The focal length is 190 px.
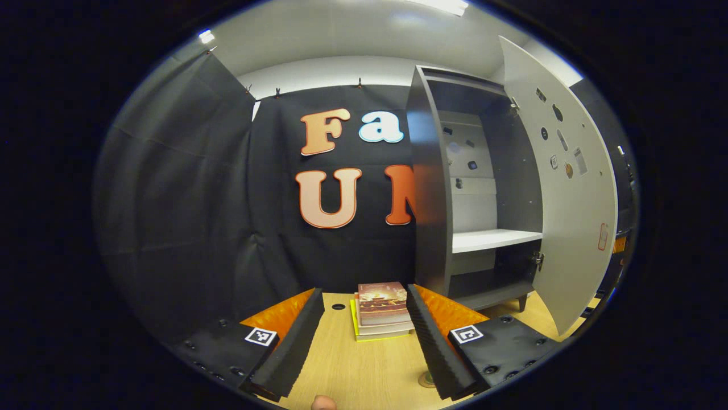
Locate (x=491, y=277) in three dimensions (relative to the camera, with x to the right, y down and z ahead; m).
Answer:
(0.495, 0.298, 0.523)

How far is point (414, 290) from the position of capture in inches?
5.10

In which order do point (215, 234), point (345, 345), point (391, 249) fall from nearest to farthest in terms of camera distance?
point (345, 345)
point (215, 234)
point (391, 249)

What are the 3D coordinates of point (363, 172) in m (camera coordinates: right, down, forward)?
(0.004, -0.199, 0.861)

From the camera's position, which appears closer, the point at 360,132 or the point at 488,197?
the point at 488,197

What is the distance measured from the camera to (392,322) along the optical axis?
41.7 centimetres

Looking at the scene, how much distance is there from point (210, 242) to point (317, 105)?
1.024 m

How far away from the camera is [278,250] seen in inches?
34.50

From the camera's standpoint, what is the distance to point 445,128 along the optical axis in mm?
701

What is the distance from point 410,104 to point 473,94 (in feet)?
0.945

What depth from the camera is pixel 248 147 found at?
2.809 feet

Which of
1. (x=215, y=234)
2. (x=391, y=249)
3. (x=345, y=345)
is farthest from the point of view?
(x=391, y=249)

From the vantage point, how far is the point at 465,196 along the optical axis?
65.6cm

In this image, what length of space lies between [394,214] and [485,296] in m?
0.565

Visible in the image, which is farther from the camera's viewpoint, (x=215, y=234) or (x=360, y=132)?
(x=360, y=132)

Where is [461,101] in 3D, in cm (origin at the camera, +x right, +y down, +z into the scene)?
(43.0, -53.2, 57.3)

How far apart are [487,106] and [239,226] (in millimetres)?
1348

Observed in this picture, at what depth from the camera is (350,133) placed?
35.14 inches

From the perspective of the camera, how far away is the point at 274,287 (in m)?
0.824

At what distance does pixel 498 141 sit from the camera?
1.866 ft

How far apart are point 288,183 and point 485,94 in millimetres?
1058

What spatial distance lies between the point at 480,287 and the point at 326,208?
2.494 ft

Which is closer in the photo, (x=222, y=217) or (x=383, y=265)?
(x=222, y=217)
